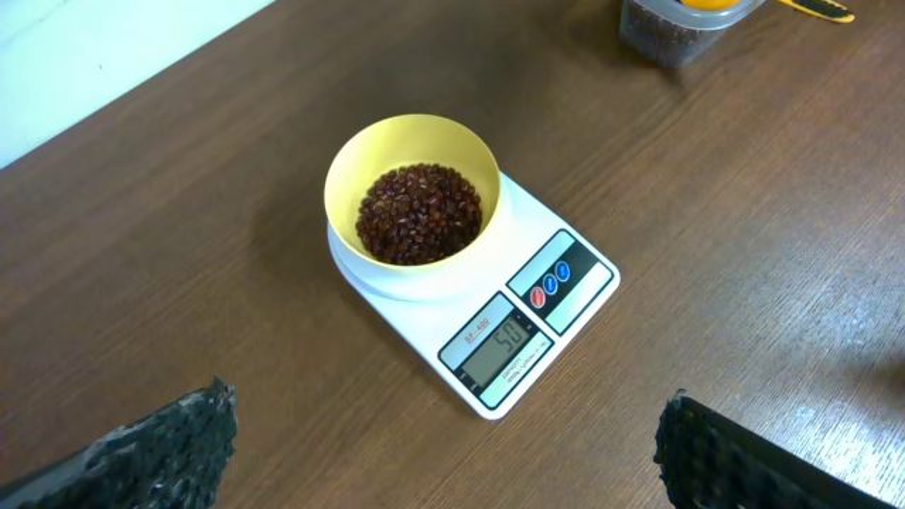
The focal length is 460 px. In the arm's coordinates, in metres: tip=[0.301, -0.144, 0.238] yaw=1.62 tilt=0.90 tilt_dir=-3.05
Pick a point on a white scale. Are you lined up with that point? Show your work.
White scale: pixel (488, 327)
Spot straight below the gripper: (471, 455)
Offset right in the image ≈ 0.013 m
Offset up in the image ≈ 0.085 m
Image right, in the arm's axes = (cos(yaw), sin(yaw)) = (cos(1.62), sin(1.62)) = (-0.049, 0.999)
Image up, in the arm's axes = (-sin(yaw), cos(yaw)) = (-0.999, -0.049)
Move = offset right × image right + offset up × image up = 0.013 × (-0.049, 0.999) + 0.085 × (-0.999, -0.049) = (-0.086, 0.009) m
Target = tip + move = (0.301, -0.144) + (-0.086, 0.009) = (0.215, -0.135) m
Distance to move = √((-0.086)² + 0.009²) = 0.086 m
Lined up (within 0.02 m)? 0.086 ≥ 0.02, so no
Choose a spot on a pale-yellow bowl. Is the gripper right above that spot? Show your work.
Pale-yellow bowl: pixel (406, 140)
Spot straight below the gripper: (471, 455)
Offset right in the image ≈ -0.044 m
Offset up in the image ≈ 0.215 m
Image right, in the arm's axes = (cos(yaw), sin(yaw)) = (cos(1.62), sin(1.62)) = (-0.049, 0.999)
Image up, in the arm's axes = (-sin(yaw), cos(yaw)) = (-0.999, -0.049)
Move = offset right × image right + offset up × image up = -0.044 × (-0.049, 0.999) + 0.215 × (-0.999, -0.049) = (-0.213, -0.054) m
Target = tip + move = (0.301, -0.144) + (-0.213, -0.054) = (0.088, -0.198) m
Distance to move = √((-0.213)² + (-0.054)²) = 0.220 m
Lined up (within 0.02 m)? 0.220 ≥ 0.02, so no
